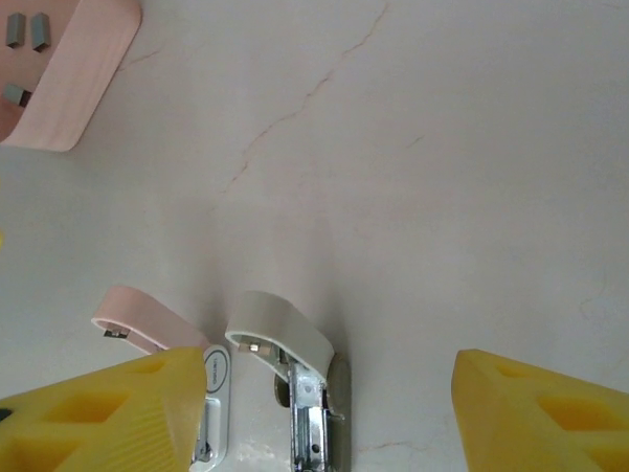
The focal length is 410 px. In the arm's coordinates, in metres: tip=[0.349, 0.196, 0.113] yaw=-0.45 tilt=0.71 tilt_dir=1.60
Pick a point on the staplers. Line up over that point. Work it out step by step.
Staplers: at (289, 340)
Spot straight below the gripper: (409, 325)
Gap right in the picture ≈ -0.030 m
Gap up in the picture ≈ -0.001 m
Picture right, in the arm's axes = (cos(yaw), sin(yaw)) = (cos(-0.45), sin(-0.45)) = (0.900, -0.435)
Picture up, in the arm's axes = (-sin(yaw), cos(yaw)) = (0.435, 0.900)
Move = gap right * picture right + gap up * picture up = -0.030 * (0.900, -0.435) + (-0.001) * (0.435, 0.900) = (-0.027, 0.012) m
Target = tip + move = (0.349, 0.196) + (-0.027, 0.012) = (0.322, 0.208) m
Length of the move = sqrt((-0.027)^2 + 0.012^2) = 0.030 m
Lined up already (within 0.02 m)? 0.030 >= 0.02, so no
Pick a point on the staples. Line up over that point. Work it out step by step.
Staples: at (16, 30)
Spot straight below the gripper: (409, 325)
Gap right in the picture ≈ -0.297 m
Gap up in the picture ≈ 0.211 m
Picture right, in the arm's axes = (cos(yaw), sin(yaw)) = (cos(-0.45), sin(-0.45)) = (0.900, -0.435)
Picture up, in the arm's axes = (-sin(yaw), cos(yaw)) = (0.435, 0.900)
Move = gap right * picture right + gap up * picture up = -0.297 * (0.900, -0.435) + 0.211 * (0.435, 0.900) = (-0.176, 0.319) m
Target = tip + move = (0.349, 0.196) + (-0.176, 0.319) = (0.173, 0.515) m
Length of the move = sqrt((-0.176)^2 + 0.319^2) = 0.364 m
Lined up already (within 0.02 m)? 0.364 >= 0.02, so no
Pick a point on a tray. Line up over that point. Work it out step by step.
Tray: at (84, 84)
Spot straight below the gripper: (409, 325)
Gap right in the picture ≈ -0.215 m
Gap up in the picture ≈ 0.151 m
Picture right, in the arm's axes = (cos(yaw), sin(yaw)) = (cos(-0.45), sin(-0.45)) = (0.900, -0.435)
Picture up, in the arm's axes = (-sin(yaw), cos(yaw)) = (0.435, 0.900)
Move = gap right * picture right + gap up * picture up = -0.215 * (0.900, -0.435) + 0.151 * (0.435, 0.900) = (-0.128, 0.229) m
Target = tip + move = (0.349, 0.196) + (-0.128, 0.229) = (0.221, 0.425) m
Length of the move = sqrt((-0.128)^2 + 0.229^2) = 0.262 m
Lined up already (within 0.02 m)? 0.262 >= 0.02, so no
